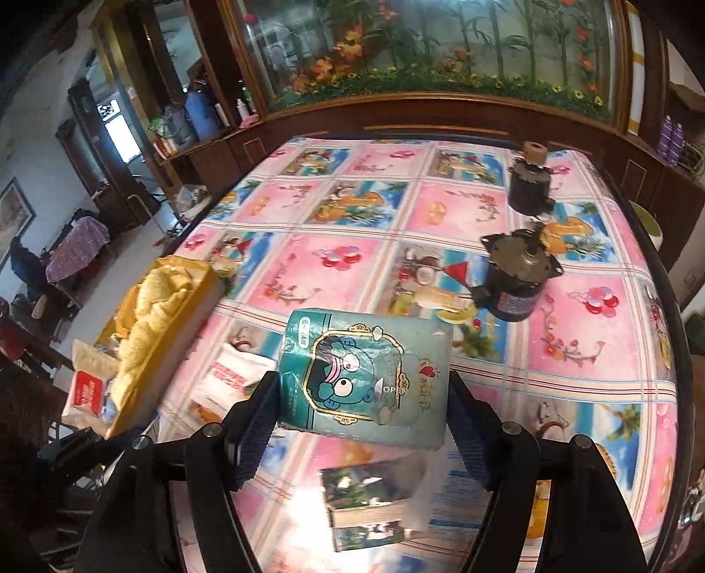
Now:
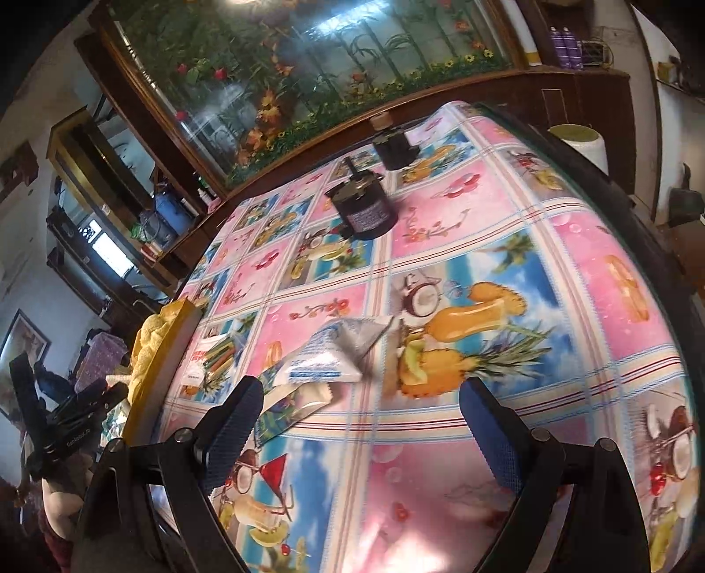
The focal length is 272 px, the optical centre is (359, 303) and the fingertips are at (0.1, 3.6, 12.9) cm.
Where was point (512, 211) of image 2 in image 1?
[637, 376]
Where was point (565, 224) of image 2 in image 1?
[662, 415]
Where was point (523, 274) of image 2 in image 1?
[624, 451]
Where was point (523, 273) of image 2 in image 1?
[624, 451]
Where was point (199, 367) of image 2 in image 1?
[228, 396]
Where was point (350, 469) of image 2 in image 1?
out of view
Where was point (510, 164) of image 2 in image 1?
[645, 308]
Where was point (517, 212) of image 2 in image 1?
[640, 379]
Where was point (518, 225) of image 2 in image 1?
[637, 397]
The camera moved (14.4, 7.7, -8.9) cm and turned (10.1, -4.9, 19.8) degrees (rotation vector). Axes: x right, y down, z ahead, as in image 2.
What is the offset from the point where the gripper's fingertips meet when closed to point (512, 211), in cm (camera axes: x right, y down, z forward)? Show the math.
Match in image 1: (637, 376)
Lens distortion: too large to triangulate
Depth ≈ 20.2 cm
Right of the camera ≈ 13.5 cm
Down from the camera ≈ -8.1 cm
From the fingertips = (right, down, depth) - fingertips = (13.5, -8.1, 20.2) - (0.1, 3.6, 12.9) = (13.4, -11.7, 7.3) cm
Would closing now pinch that exact spot? no
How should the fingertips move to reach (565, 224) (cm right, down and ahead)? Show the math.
Match in image 1: (662, 415)
Lens distortion: too large to triangulate
Depth ≈ 15.9 cm
Right of the camera ≈ 15.9 cm
Down from the camera ≈ -6.1 cm
From the fingertips = (right, down, depth) - fingertips = (15.9, -6.1, 15.9) - (0.1, 3.6, 12.9) = (15.8, -9.7, 3.0) cm
Would closing now pinch that exact spot? no
